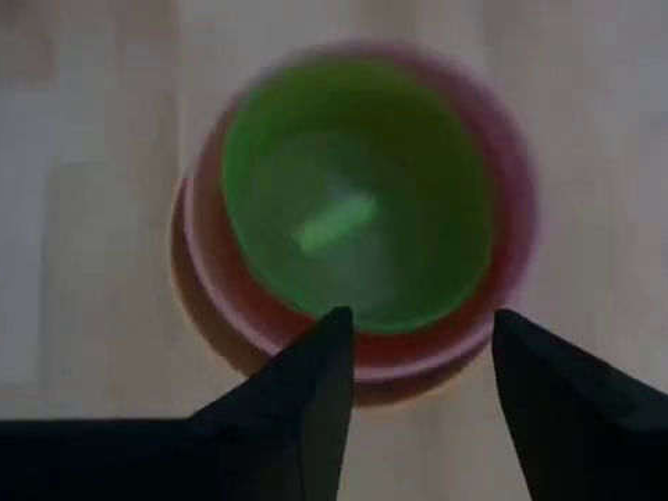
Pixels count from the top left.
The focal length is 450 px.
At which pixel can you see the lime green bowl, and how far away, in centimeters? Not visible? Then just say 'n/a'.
(359, 195), 23.9 cm
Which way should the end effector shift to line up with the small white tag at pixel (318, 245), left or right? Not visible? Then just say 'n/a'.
n/a
